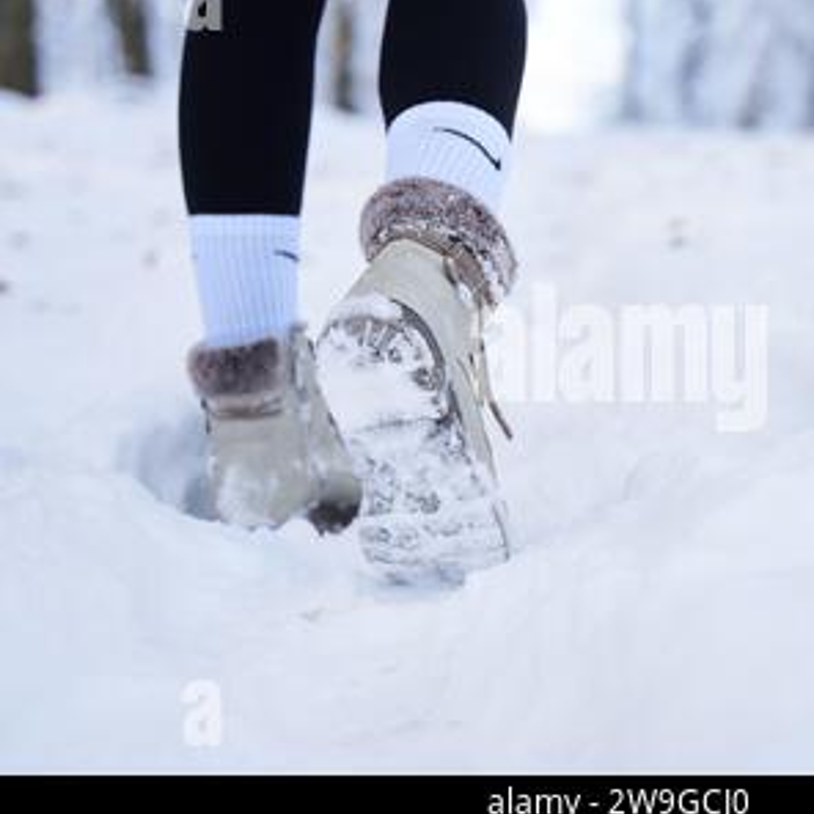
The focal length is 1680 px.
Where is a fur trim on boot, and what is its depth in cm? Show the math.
Position in the image: (444, 232)
Opposite edges: (375, 196), (515, 270)
Span in pixels = √((515 - 375)² + (270 - 196)²) = 158 px
Actual span ≈ 11.8 cm
Depth = focal length × actual span / span in pixels = 1680 × 11.8 / 158 = 125.5 cm
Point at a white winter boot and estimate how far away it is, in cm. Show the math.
Position in the image: (422, 380)
Opposite edges: (419, 180), (424, 578)
Span in pixels = √((424 - 419)² + (578 - 180)²) = 398 px
Actual span ≈ 28.8 cm
Depth = focal length × actual span / span in pixels = 1680 × 28.8 / 398 = 121.6 cm
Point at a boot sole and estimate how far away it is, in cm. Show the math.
Position in the image: (408, 452)
Opposite edges: (361, 314), (455, 581)
Span in pixels = √((455 - 361)² + (581 - 314)²) = 283 px
Actual span ≈ 20.2 cm
Depth = focal length × actual span / span in pixels = 1680 × 20.2 / 283 = 119.9 cm
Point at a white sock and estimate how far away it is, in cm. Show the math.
Position in the image: (246, 276)
Opposite edges: (246, 215), (246, 342)
Span in pixels = 342 - 215 = 127 px
Actual span ≈ 9.9 cm
Depth = focal length × actual span / span in pixels = 1680 × 9.9 / 127 = 131.0 cm
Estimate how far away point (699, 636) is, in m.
1.033
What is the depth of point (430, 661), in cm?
115.0
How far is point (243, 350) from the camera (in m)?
1.334
